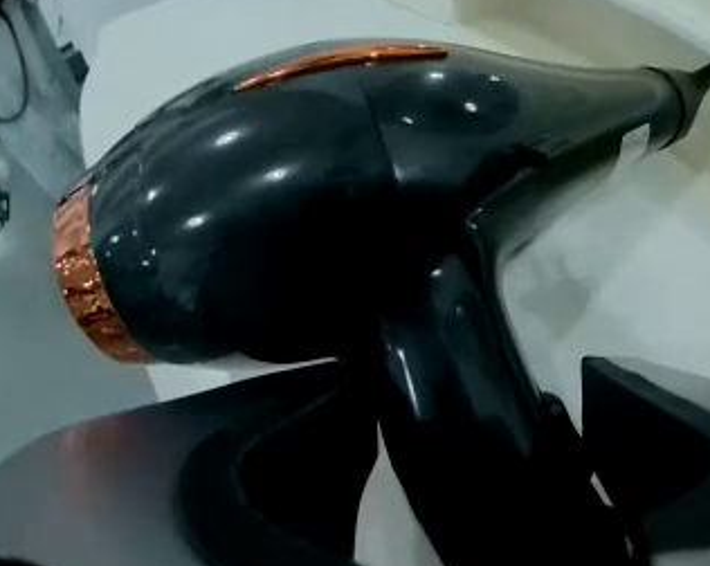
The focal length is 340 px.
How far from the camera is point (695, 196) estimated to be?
136 mm

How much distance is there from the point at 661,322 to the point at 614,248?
4.4 cm

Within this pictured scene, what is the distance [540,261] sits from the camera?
14.1 centimetres

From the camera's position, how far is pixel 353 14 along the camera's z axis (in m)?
0.270

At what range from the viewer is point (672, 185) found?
0.143 m

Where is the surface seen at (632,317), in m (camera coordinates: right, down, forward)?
(0.119, 0.023, 0.120)

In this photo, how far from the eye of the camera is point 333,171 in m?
0.078

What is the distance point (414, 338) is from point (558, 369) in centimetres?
7.2

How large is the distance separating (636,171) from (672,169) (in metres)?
0.034

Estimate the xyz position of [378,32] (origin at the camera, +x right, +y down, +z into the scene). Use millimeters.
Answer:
(6, -213, 249)

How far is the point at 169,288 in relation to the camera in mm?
90

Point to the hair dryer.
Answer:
(320, 210)

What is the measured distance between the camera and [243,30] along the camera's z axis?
272 mm

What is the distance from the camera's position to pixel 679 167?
14.7cm

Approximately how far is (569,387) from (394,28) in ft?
1.004
